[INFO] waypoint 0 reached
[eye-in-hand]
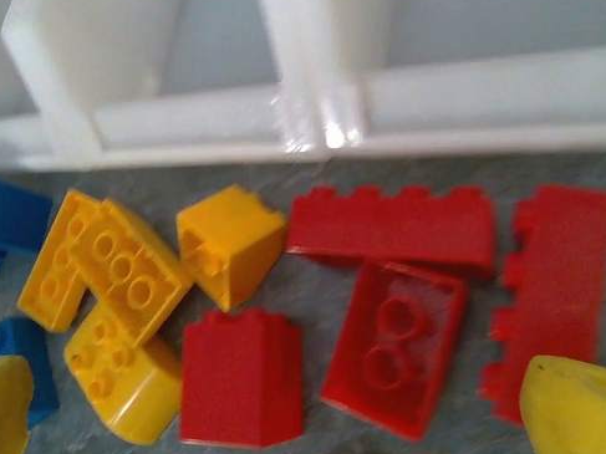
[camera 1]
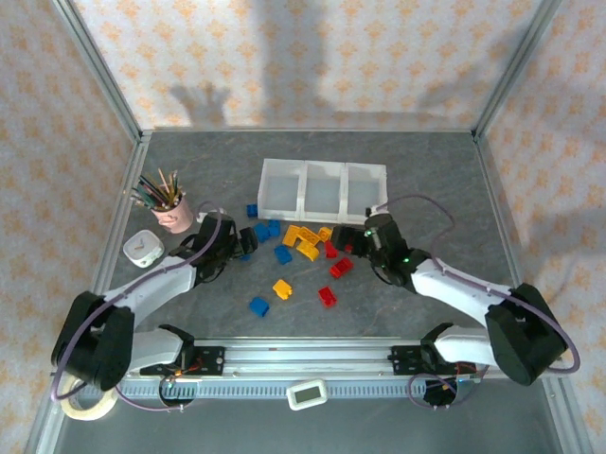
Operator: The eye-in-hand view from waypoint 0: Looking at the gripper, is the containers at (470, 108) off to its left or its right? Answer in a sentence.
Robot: To reach the containers at (470, 108), the hand has to go right.
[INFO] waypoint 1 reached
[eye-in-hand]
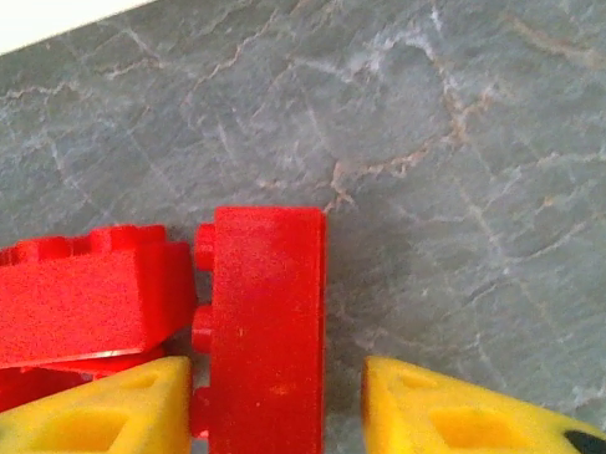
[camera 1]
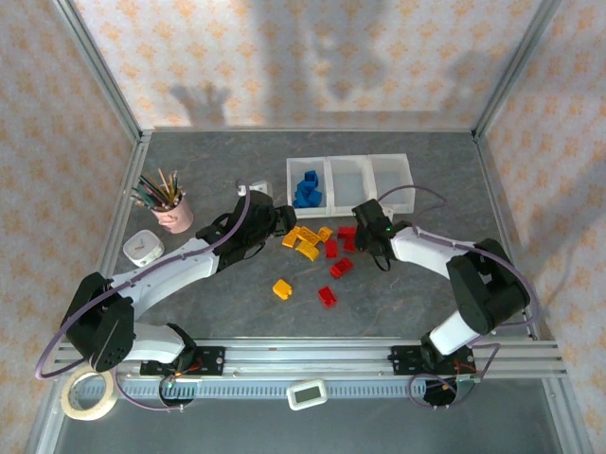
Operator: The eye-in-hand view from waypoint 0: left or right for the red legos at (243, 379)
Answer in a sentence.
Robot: To line up with the red legos at (243, 379), the gripper must shift left.
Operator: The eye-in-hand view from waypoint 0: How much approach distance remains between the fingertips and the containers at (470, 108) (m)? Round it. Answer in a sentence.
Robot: Ignoring sideways offset, the containers at (470, 108) are ahead of the fingertips along the gripper's axis by 0.07 metres.
